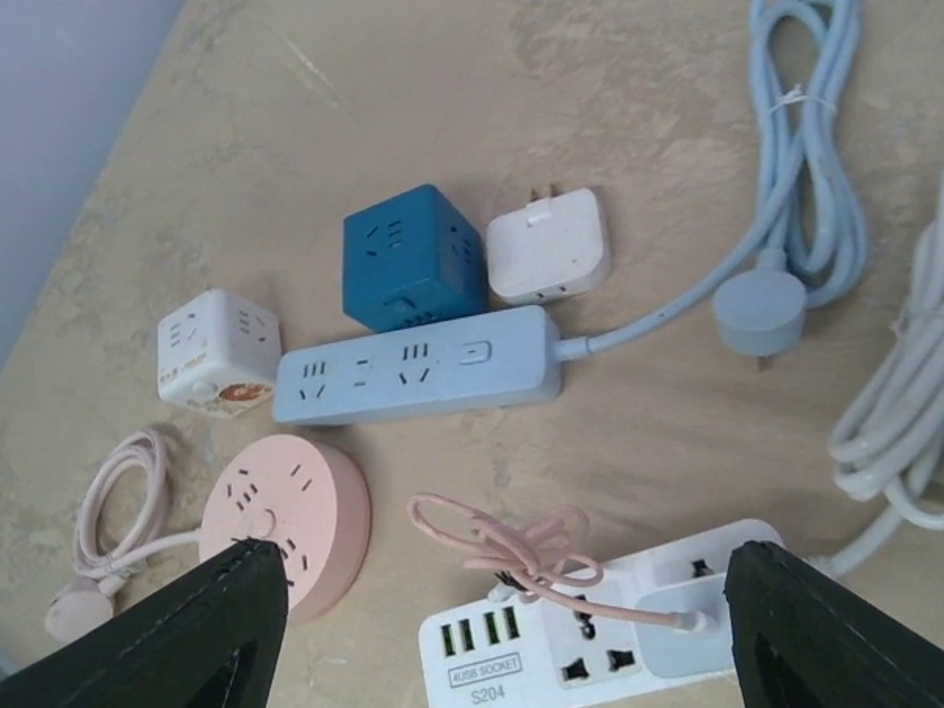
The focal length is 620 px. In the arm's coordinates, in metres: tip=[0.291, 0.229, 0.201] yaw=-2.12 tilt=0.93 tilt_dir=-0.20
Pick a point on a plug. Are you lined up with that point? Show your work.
Plug: at (760, 306)
Where the gripper would land, going straight down: (660, 600)
Offset right in the image ~ 0.042 m
Offset up in the image ~ 0.111 m
Image right, in the arm's axes = (cos(yaw), sin(yaw)) = (cos(-2.12), sin(-2.12)) = (-0.522, -0.853)
Image up, in the arm's axes = (-sin(yaw), cos(yaw)) = (0.853, -0.522)
Move = offset right * image right + offset up * image up = 0.042 * (-0.522, -0.853) + 0.111 * (0.853, -0.522) = (0.073, -0.094) m
Goal = tip + move = (0.291, 0.229) + (0.073, -0.094) = (0.364, 0.135) m
Distance to move = sqrt(0.073**2 + (-0.094)**2) = 0.119 m
Lined up (within 0.02 m)? 0.119 >= 0.02, so no
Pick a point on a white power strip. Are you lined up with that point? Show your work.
White power strip: at (509, 661)
Where the gripper would land, going straight down: (660, 600)
Offset right in the image ~ -0.073 m
Offset up in the image ~ -0.022 m
Image right, in the arm's axes = (cos(yaw), sin(yaw)) = (cos(-2.12), sin(-2.12)) = (-0.522, -0.853)
Image up, in the arm's axes = (-sin(yaw), cos(yaw)) = (0.853, -0.522)
Move = offset right * image right + offset up * image up = -0.073 * (-0.522, -0.853) + (-0.022) * (0.853, -0.522) = (0.019, 0.074) m
Goal = tip + move = (0.291, 0.229) + (0.019, 0.074) = (0.310, 0.303) m
Distance to move = sqrt(0.019**2 + 0.074**2) = 0.076 m
Lined up (within 0.02 m)? 0.076 >= 0.02, so no
